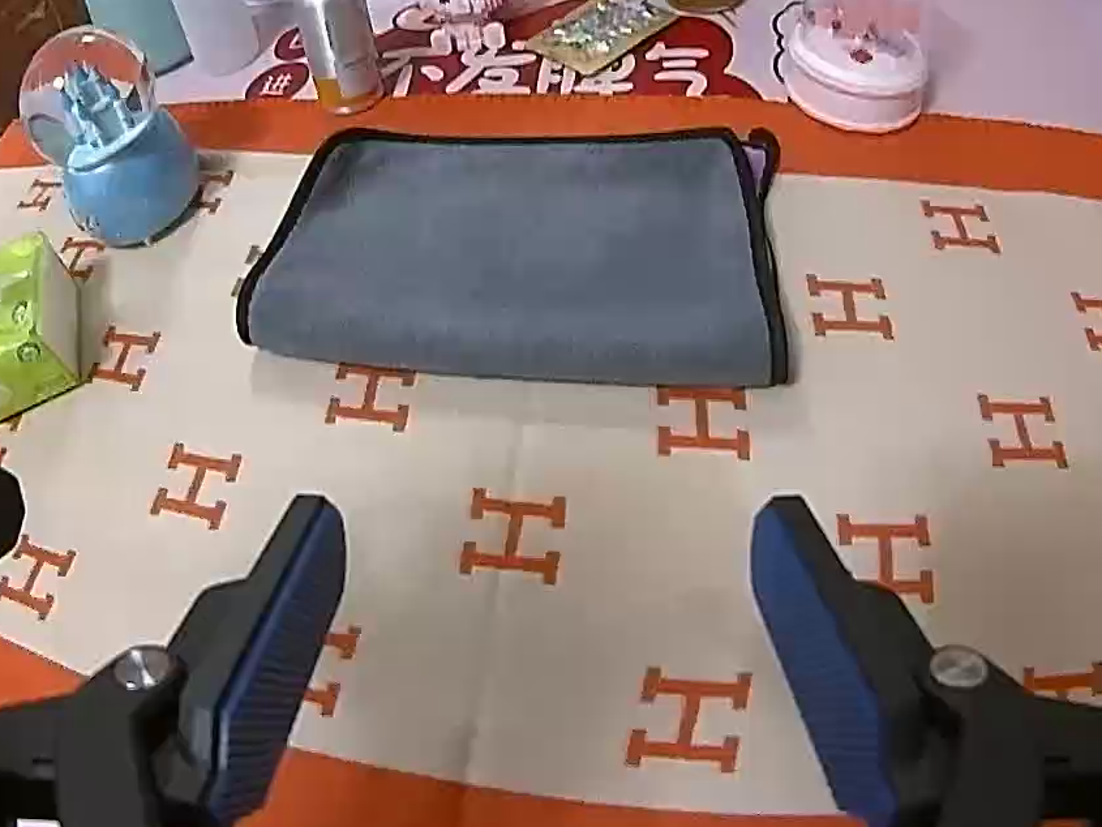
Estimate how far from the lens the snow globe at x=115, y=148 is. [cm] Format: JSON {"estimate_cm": 46.4}
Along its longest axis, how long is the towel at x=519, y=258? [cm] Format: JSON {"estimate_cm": 30.0}
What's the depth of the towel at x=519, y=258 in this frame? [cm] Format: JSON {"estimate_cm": 45.1}
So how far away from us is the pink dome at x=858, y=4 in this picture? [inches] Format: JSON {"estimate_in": 18.6}
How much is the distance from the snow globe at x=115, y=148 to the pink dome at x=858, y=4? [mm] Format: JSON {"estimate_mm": 496}
